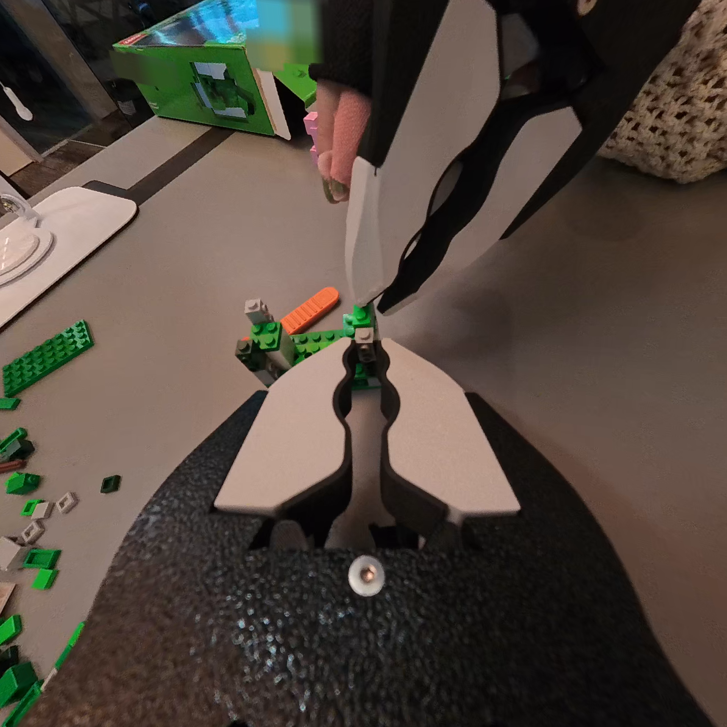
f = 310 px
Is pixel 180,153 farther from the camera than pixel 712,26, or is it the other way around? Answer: Pixel 180,153
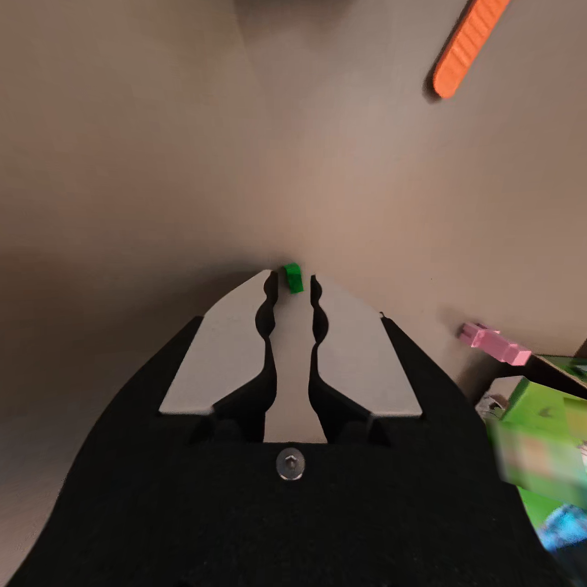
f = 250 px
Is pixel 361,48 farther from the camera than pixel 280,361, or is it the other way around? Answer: Pixel 280,361
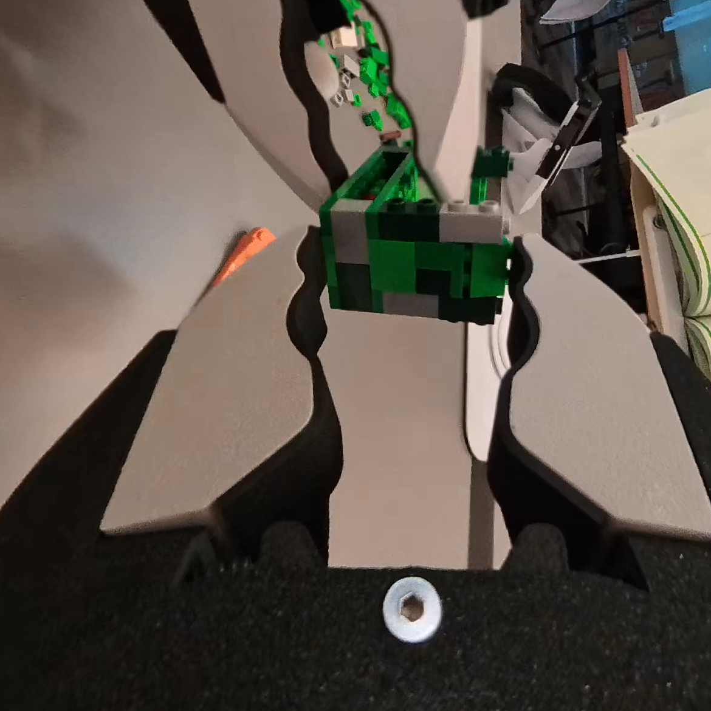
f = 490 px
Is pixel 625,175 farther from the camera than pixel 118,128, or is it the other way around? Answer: Pixel 625,175
